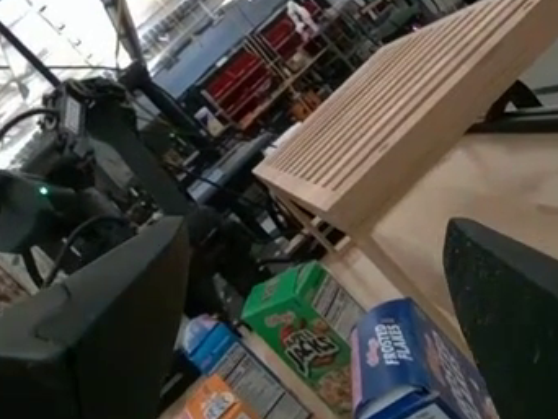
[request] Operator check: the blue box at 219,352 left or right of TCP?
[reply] left
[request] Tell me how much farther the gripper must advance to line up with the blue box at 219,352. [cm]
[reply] 26.8 cm
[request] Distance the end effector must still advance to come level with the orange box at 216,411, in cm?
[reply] 14.9 cm
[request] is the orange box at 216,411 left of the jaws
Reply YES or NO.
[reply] YES
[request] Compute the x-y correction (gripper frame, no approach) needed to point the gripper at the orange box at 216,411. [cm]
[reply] left by 4.4 cm, down by 20.5 cm
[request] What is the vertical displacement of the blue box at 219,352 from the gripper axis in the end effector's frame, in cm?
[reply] down by 26.5 cm
